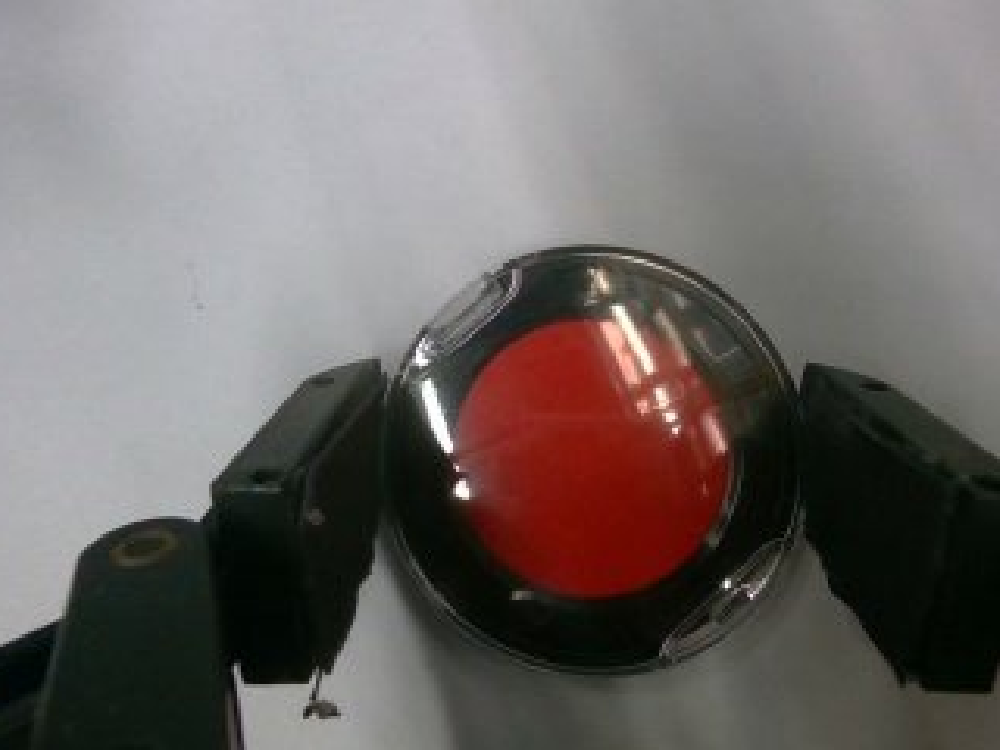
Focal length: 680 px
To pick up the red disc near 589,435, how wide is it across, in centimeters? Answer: 3.4 cm
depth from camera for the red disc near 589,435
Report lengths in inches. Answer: 3.4 in
